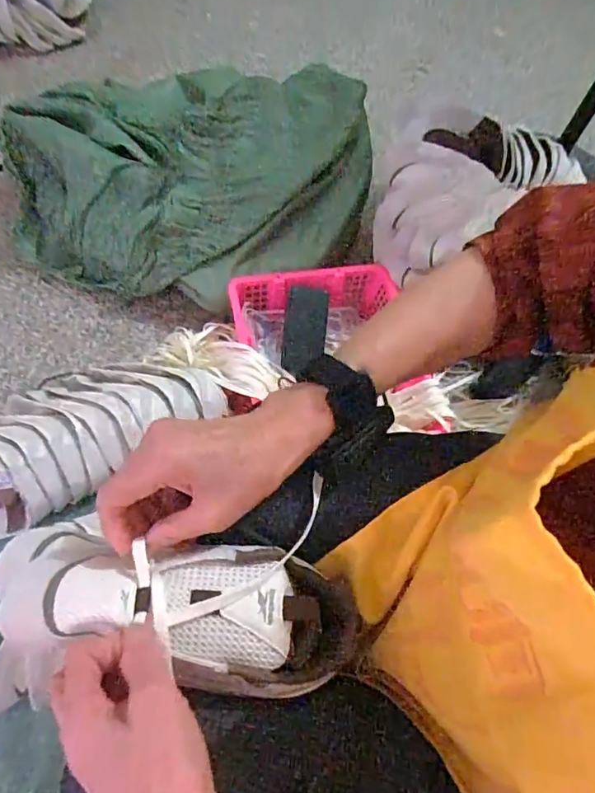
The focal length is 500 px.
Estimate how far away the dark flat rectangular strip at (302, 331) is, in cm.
94.9
